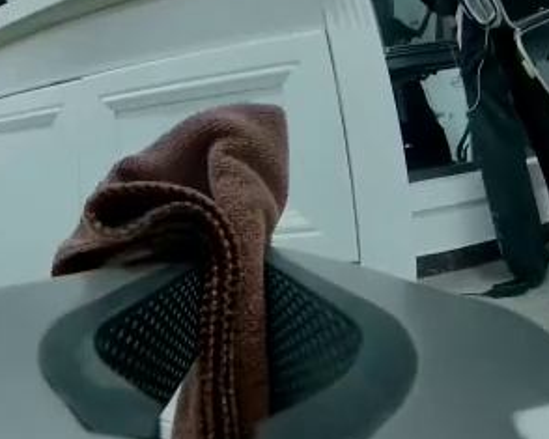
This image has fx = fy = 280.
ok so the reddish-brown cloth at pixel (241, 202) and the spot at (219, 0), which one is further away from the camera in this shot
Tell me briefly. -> The spot at (219, 0) is further.
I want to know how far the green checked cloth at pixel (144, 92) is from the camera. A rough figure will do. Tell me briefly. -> I can't find the green checked cloth in this picture.
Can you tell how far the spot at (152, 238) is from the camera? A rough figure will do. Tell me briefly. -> Depth: 9 centimetres.
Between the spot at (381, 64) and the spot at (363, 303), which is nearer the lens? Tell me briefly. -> The spot at (363, 303) is the nearer one.
